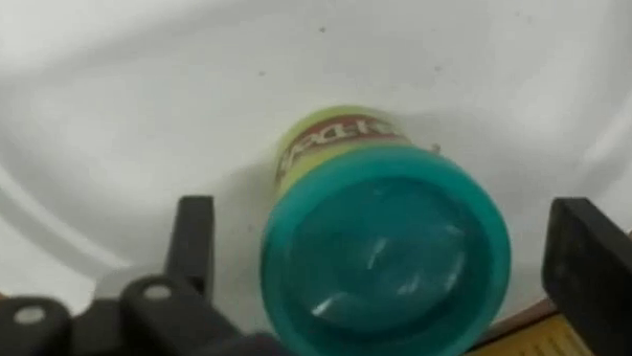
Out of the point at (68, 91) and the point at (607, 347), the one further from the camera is the point at (68, 91).
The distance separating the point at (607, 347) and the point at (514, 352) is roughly 8.1 cm.
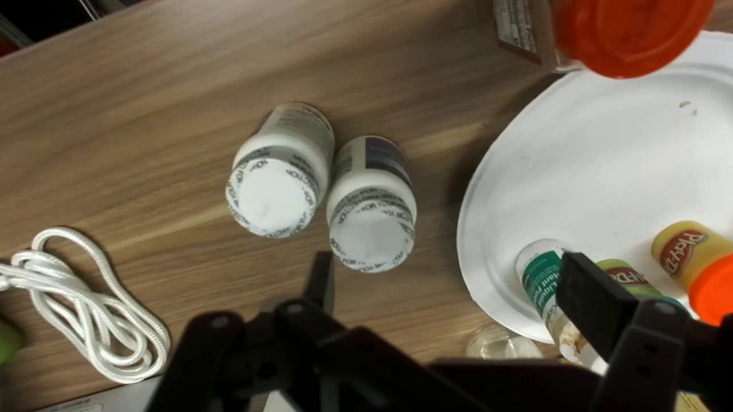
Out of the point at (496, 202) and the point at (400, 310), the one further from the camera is the point at (400, 310).
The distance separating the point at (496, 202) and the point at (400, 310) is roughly 11.4 cm.
